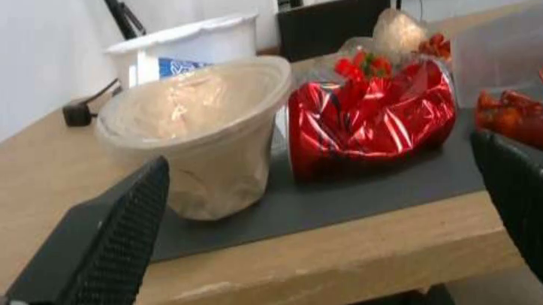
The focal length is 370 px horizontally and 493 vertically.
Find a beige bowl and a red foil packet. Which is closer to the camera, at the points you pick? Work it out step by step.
Beige bowl: at (188, 113), depth ≈ 34.9 cm
Red foil packet: at (355, 125), depth ≈ 28.0 cm
Comparison: 28.0 < 34.9
Closer to the camera: red foil packet
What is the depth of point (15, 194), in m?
0.390
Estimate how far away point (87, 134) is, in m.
0.551
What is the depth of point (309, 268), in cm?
20.2
